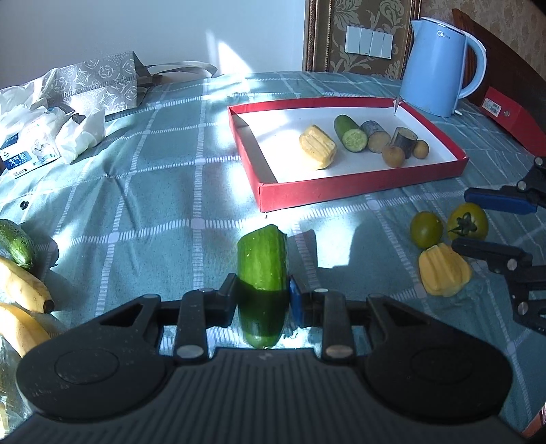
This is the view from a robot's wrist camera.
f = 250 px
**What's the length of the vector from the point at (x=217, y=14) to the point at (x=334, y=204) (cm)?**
66.3

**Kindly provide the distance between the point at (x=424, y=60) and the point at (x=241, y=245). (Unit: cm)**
58.5

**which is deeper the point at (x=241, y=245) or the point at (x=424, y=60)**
point at (x=424, y=60)

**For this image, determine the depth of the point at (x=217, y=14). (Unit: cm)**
54.4

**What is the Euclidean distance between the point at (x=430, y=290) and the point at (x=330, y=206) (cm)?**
12.7

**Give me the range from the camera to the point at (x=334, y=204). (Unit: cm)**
25.2

